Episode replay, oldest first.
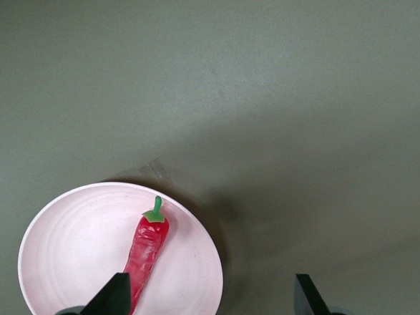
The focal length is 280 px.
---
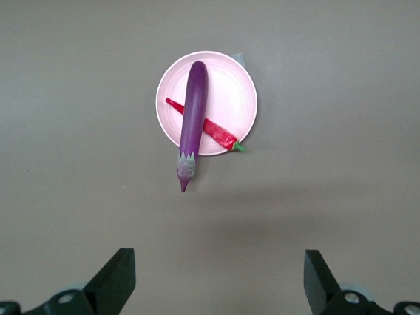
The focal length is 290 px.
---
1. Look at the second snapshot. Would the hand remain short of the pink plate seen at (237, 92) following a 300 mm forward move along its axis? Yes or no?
yes
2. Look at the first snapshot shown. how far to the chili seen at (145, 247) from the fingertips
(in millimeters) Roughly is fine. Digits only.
125
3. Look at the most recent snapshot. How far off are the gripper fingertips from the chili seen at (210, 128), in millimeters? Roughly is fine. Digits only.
407
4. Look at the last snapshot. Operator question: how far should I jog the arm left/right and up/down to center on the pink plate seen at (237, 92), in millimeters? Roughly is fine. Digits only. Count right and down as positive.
7, -135
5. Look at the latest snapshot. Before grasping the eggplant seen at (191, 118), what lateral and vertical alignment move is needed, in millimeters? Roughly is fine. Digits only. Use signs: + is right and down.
-75, -83
